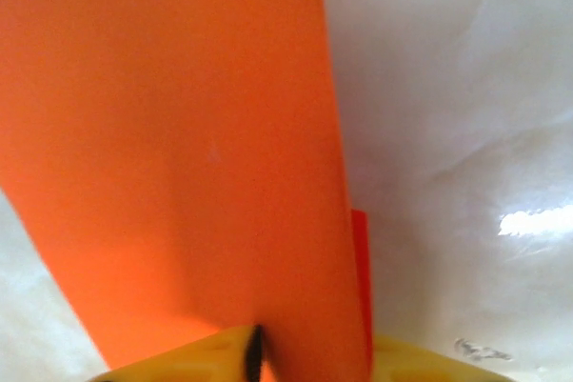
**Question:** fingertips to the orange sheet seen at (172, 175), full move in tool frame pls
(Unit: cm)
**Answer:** 2.9 left / 4.2 up / 0.8 forward

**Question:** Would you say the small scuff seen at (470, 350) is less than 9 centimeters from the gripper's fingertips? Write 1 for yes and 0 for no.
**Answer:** 1

